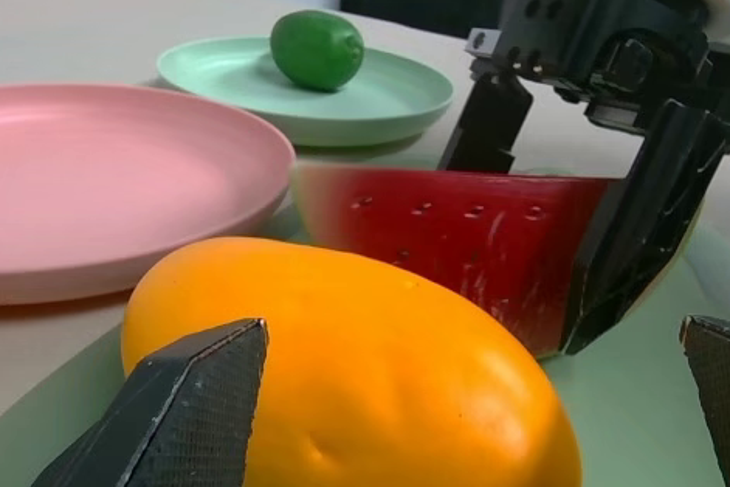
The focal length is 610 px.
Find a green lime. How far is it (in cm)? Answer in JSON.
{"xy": [316, 48], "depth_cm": 39.8}
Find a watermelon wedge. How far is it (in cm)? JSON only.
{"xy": [495, 236], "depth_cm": 17.9}
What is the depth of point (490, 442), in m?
0.111
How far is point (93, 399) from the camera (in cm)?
16.9
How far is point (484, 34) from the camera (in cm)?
21.2
